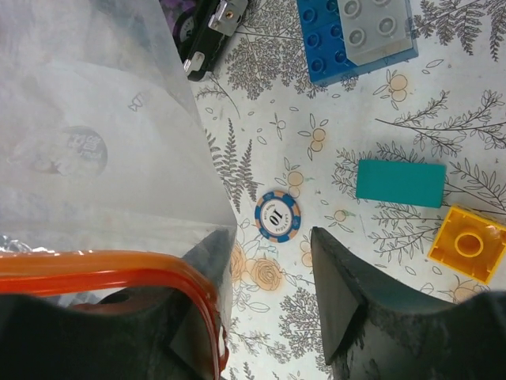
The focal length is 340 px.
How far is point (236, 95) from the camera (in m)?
0.275
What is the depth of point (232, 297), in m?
0.297
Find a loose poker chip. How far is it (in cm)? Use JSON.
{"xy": [277, 217], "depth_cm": 26.4}
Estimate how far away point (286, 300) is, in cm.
26.9
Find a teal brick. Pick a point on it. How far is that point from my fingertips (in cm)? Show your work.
Where the fingertips would meet: pixel (270, 236), depth ≈ 14.9 cm
Teal brick: pixel (400, 181), depth ≈ 20.4 cm
Ahead = object depth - fingertip depth = 20.4 - 14.9 = 5.5 cm
Right of the fingertips ≈ 7.7 cm
Down from the fingertips ≈ -2.6 cm
Total distance = sqrt(ahead^2 + right^2 + down^2) = sqrt(5.5^2 + 7.7^2 + (-2.6)^2) = 9.8 cm
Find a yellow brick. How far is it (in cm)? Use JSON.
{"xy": [471, 245], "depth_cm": 18.1}
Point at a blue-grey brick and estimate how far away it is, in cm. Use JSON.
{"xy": [361, 36], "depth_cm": 18.1}
